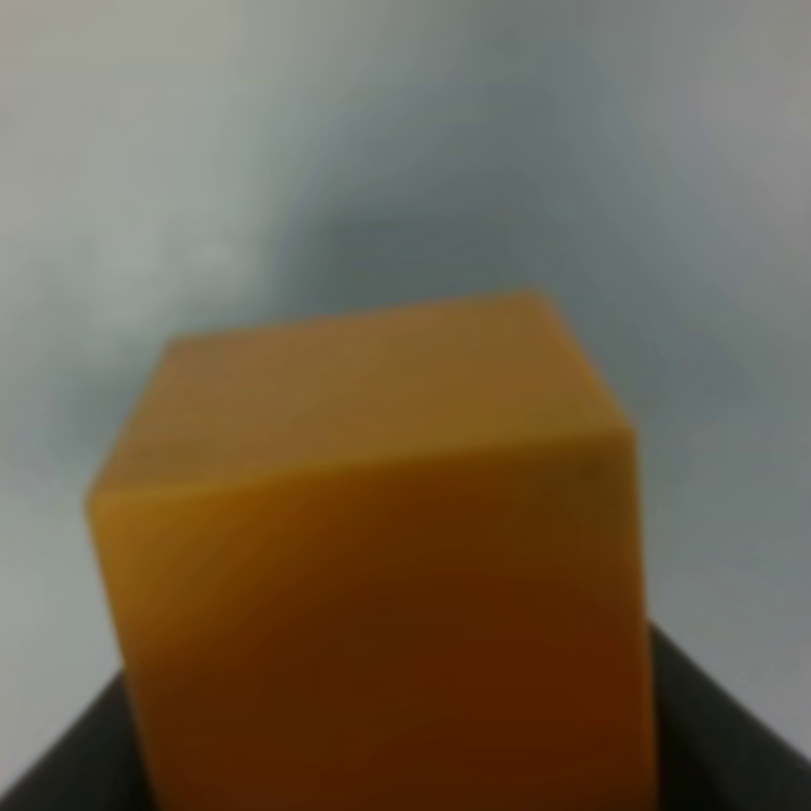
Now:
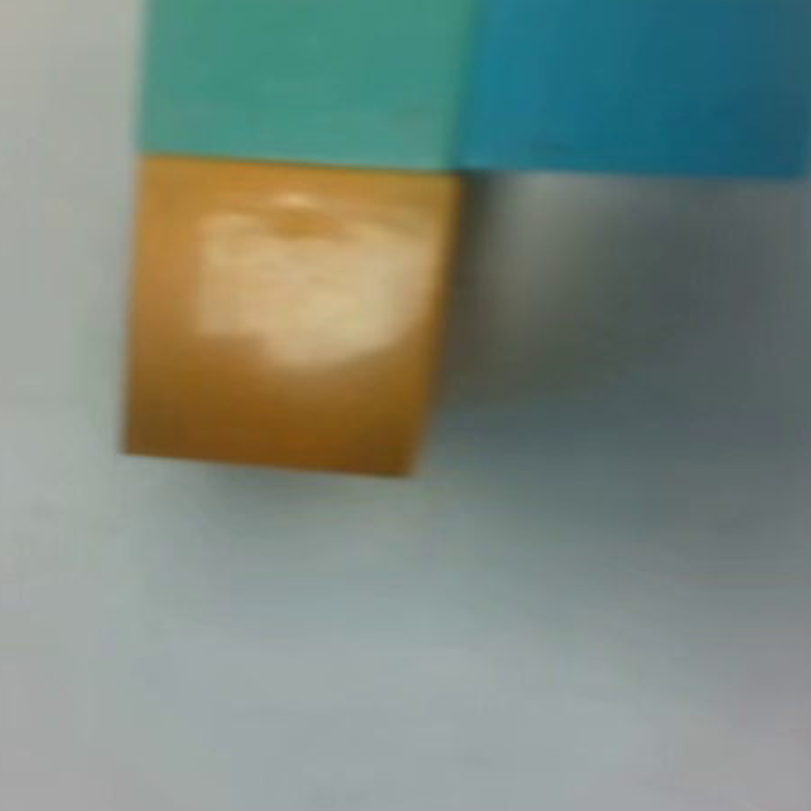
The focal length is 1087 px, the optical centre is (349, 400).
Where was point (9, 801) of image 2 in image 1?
out of view
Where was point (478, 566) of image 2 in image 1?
out of view
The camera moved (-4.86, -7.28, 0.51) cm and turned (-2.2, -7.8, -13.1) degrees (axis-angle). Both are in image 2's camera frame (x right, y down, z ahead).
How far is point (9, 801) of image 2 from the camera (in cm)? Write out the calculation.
Same point in image 1: out of view, so can't triangulate
Depth ≈ 20.1 cm
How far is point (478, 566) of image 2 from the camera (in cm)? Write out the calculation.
Same point in image 1: out of view, so can't triangulate
Depth ≈ 17.7 cm
